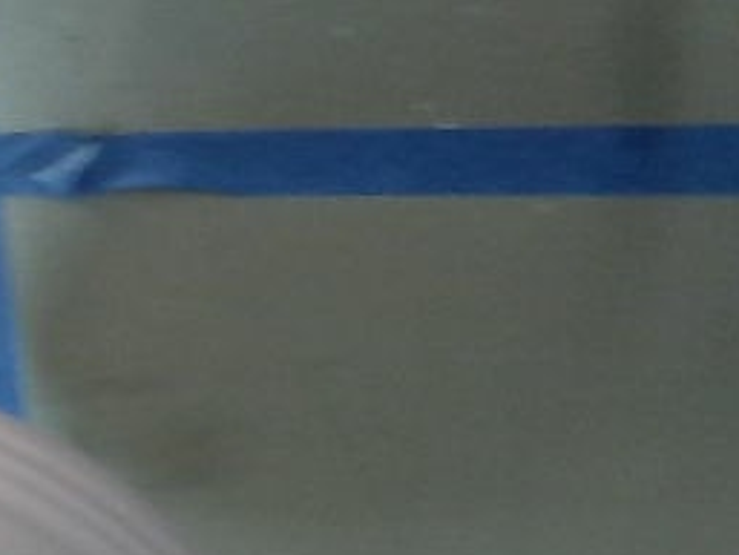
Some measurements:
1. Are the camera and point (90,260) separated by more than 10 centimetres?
Yes.
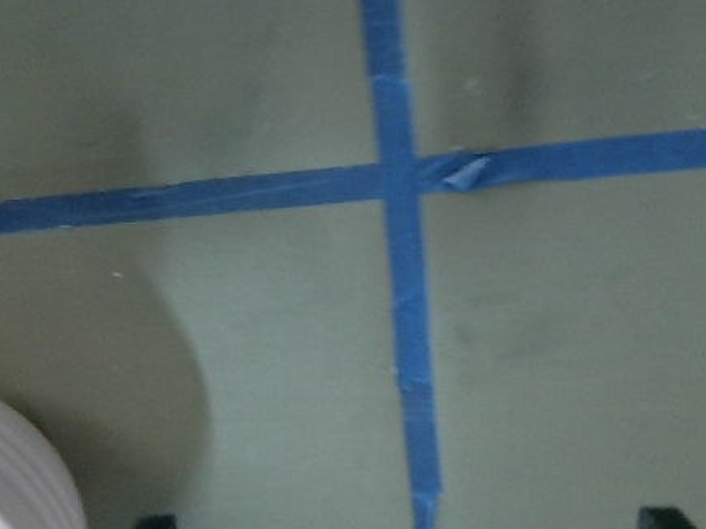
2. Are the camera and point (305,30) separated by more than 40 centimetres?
No.
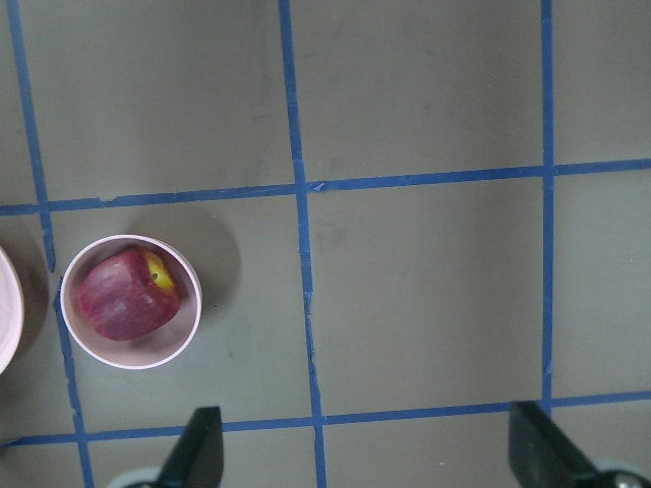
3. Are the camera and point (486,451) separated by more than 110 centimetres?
No.
